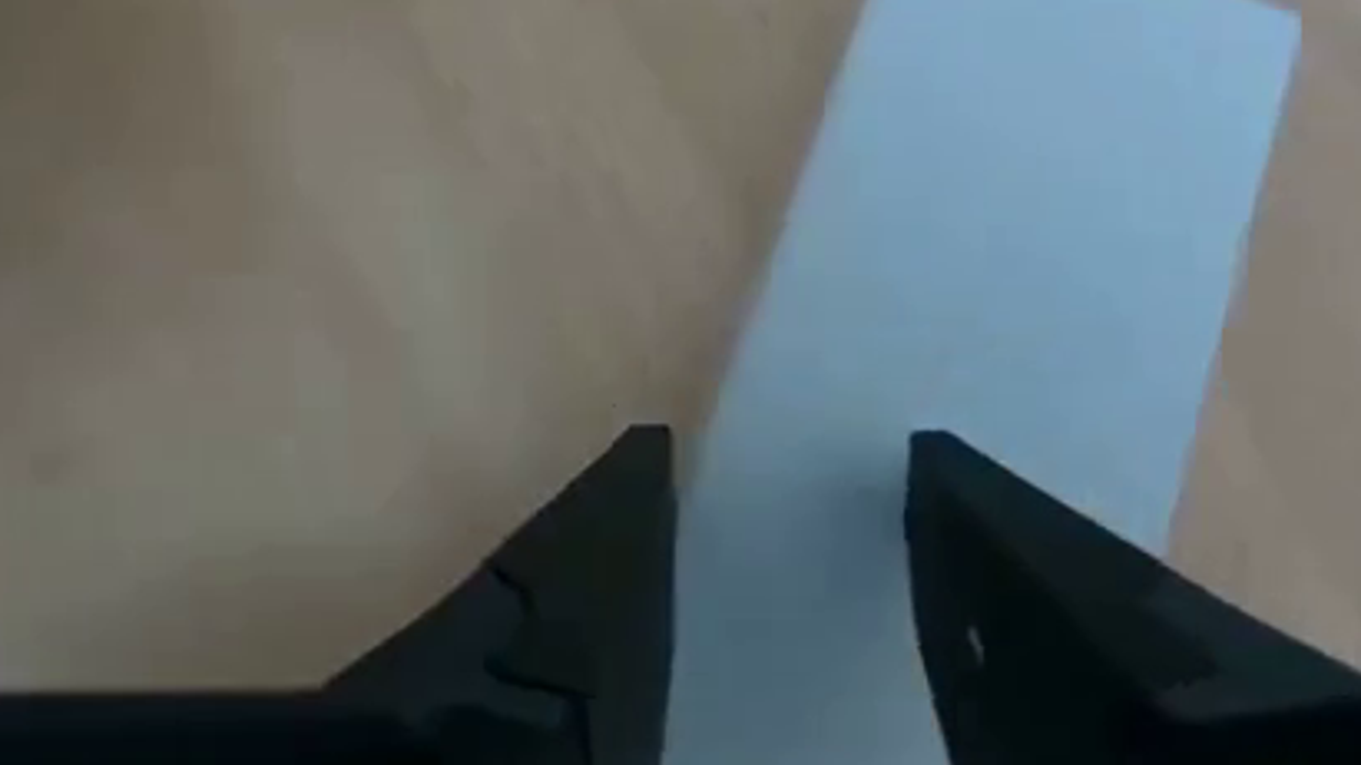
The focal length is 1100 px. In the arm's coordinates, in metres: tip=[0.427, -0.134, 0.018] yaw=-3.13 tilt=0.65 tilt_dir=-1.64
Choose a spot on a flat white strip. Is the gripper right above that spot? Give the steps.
Flat white strip: pixel (1014, 289)
Going straight down, the gripper lands at: (771, 494)
Offset right in the image ≈ 0.028 m
Offset up in the image ≈ 0.024 m
Image right, in the arm's axes = (cos(yaw), sin(yaw)) = (cos(-3.13), sin(-3.13)) = (-1.000, -0.012)
Image up, in the arm's axes = (-sin(yaw), cos(yaw)) = (0.012, -1.000)
Move = offset right × image right + offset up × image up = 0.028 × (-1.000, -0.012) + 0.024 × (0.012, -1.000) = (-0.028, -0.024) m
Goal = tip + move = (0.427, -0.134) + (-0.028, -0.024) = (0.399, -0.158) m
Length of the move = √((-0.028)² + (-0.024)²) = 0.037 m
Lined up (within 0.02 m)? 0.037 ≥ 0.02, so no
